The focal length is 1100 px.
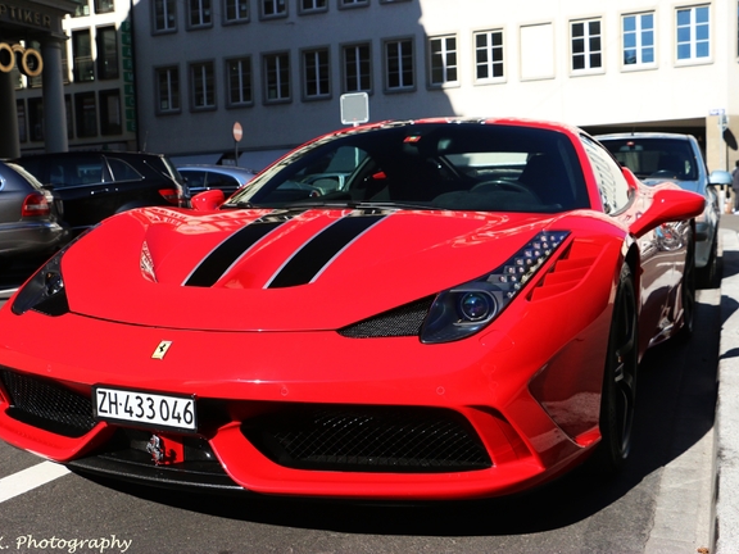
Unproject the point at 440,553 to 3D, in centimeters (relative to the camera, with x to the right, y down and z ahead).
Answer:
(19, 75, 299)

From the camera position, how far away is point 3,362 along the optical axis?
337 centimetres

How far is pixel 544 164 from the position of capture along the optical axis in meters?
4.32

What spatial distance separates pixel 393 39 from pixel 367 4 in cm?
167

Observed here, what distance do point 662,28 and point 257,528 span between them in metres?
36.9

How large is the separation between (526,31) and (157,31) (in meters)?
15.9

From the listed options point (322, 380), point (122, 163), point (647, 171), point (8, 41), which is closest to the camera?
point (322, 380)

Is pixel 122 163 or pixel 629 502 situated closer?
pixel 629 502

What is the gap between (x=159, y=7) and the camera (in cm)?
4565

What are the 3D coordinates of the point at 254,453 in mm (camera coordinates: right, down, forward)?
(-310, 476, 2958)

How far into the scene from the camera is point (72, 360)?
3.12 metres

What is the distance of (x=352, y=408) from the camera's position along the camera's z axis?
9.48ft

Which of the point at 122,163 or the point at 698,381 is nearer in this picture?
the point at 698,381

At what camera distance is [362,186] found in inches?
177

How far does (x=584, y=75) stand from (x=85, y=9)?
21916 millimetres

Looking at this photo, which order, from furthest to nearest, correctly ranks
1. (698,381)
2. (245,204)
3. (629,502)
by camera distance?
1. (698,381)
2. (245,204)
3. (629,502)

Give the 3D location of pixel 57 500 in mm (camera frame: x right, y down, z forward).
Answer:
(-991, 710, 3469)

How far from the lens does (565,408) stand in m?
3.12

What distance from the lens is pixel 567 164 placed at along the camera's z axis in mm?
4296

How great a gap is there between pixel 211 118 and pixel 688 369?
40.4m

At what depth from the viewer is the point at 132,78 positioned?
4608 cm

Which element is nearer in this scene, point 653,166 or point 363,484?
point 363,484

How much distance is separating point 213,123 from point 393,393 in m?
42.8
